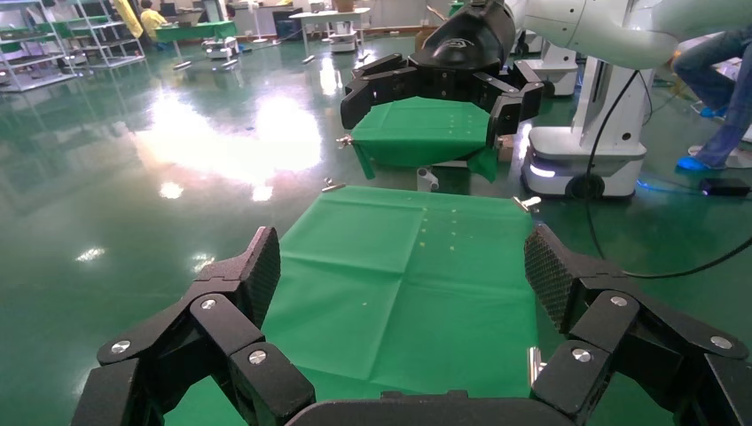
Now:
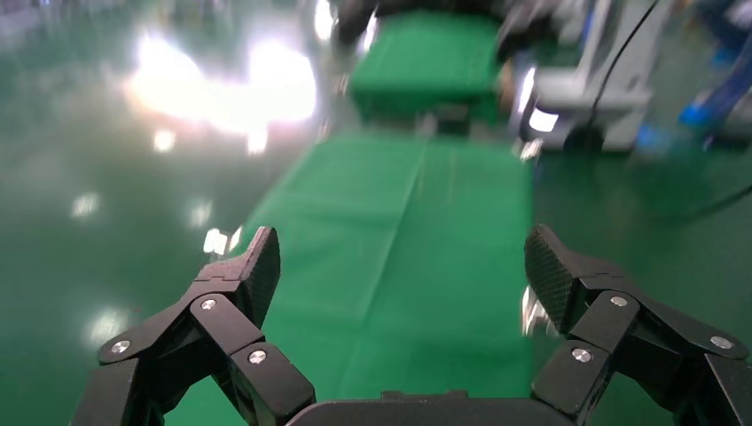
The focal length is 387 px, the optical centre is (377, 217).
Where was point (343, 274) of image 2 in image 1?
[347, 328]
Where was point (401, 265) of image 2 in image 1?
[405, 318]
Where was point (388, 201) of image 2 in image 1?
[392, 252]
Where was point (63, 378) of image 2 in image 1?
out of view
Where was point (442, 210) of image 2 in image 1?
[446, 261]
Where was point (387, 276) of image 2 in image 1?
[391, 329]
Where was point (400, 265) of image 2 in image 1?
[404, 318]
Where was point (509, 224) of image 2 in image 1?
[513, 275]
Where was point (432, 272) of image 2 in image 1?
[436, 325]
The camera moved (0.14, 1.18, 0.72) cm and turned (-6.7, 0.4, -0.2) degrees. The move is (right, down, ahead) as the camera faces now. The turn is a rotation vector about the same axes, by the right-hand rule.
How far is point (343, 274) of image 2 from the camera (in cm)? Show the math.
In image 1: (347, 328)
Lens distortion: small
With the camera's turn undone = (347, 328) rotated by (6.7, -0.4, 0.2) degrees = (345, 280)
Parallax in y = 280 - 274 = 6 px, too small to triangulate
Estimated depth: about 68.2 cm
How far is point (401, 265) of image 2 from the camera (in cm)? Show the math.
In image 1: (405, 318)
Lens distortion: small
With the camera's turn undone = (405, 318) rotated by (6.7, -0.4, 0.2) degrees = (401, 271)
Parallax in y = 271 - 265 = 6 px, too small to triangulate
Estimated depth: about 69.7 cm
